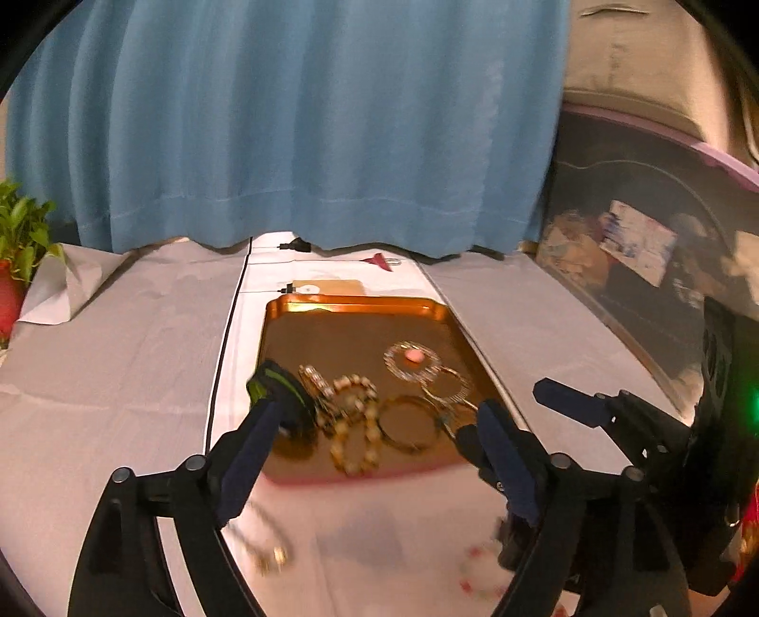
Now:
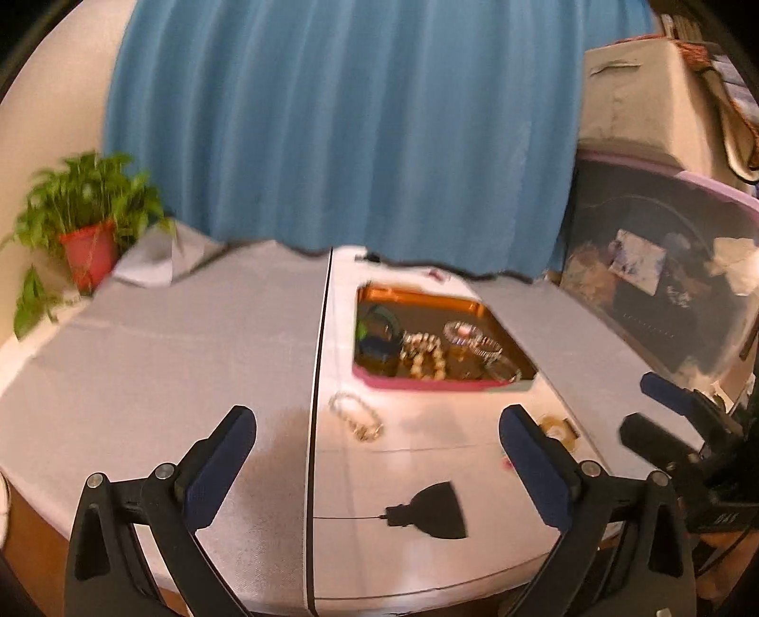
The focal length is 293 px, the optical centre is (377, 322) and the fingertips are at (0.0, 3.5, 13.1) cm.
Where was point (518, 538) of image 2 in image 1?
out of view
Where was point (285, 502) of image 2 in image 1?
out of view
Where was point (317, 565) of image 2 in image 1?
out of view
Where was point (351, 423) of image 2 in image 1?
[249, 547]
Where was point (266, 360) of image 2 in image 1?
[148, 444]
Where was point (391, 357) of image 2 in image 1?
[301, 431]
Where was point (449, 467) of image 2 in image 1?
[382, 603]
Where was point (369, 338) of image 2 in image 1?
[267, 406]
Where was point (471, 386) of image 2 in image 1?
[417, 466]
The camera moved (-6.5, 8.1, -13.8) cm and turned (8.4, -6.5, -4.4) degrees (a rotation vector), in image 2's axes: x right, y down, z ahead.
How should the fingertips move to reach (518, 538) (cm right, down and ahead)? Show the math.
Same point in image 1: out of view, so can't triangulate
Depth by eye ≈ 17.1 cm
Right of the camera ≈ 11.7 cm
Down from the camera ≈ 17.9 cm
From the fingertips = (right, down, depth) - fingertips = (11.7, 17.9, 17.1) - (0.0, 3.5, 13.1) = (11.7, 14.4, 4.0) cm
Between the fingers? no
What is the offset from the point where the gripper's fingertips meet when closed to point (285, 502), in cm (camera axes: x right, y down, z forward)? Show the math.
Same point in image 1: out of view, so can't triangulate
Depth by eye ≈ 18.9 cm
Right of the camera ≈ -7.2 cm
Down from the camera ≈ 14.2 cm
From the fingertips = (right, down, depth) - fingertips = (-7.2, 14.2, 18.9) - (0.0, 3.5, 13.1) = (-7.2, 10.7, 5.8) cm
Between the fingers? no
